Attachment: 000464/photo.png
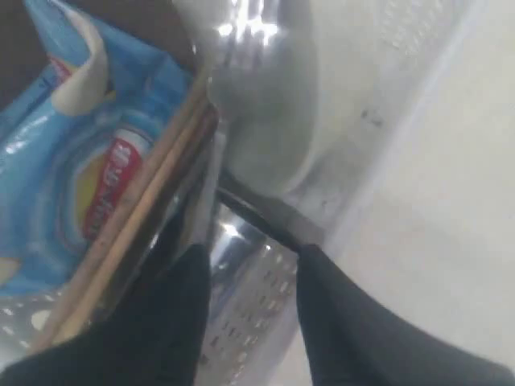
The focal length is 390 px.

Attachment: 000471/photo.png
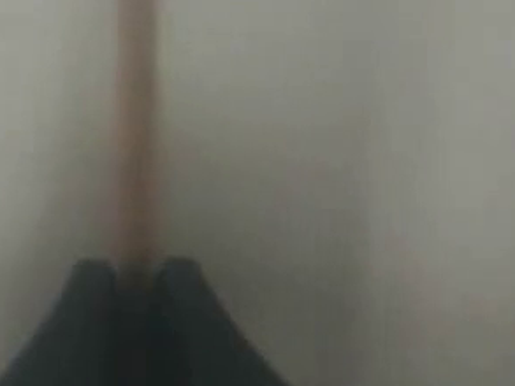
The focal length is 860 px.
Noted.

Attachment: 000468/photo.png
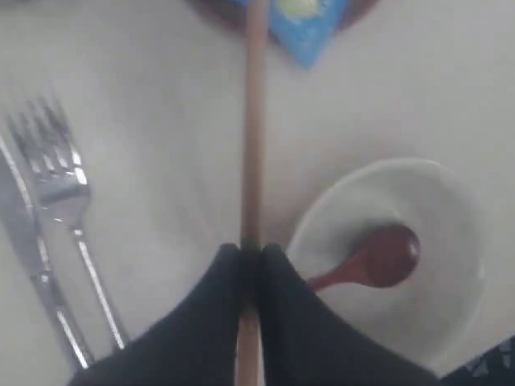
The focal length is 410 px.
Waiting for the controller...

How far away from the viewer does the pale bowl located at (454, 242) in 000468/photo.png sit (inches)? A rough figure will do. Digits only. 10
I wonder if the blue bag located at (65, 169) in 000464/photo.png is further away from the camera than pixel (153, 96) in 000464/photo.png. no
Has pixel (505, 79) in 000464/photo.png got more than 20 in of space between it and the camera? no
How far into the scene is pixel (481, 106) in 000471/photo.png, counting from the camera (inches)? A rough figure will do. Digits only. 5
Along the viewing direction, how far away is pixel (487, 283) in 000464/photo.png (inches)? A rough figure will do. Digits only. 8
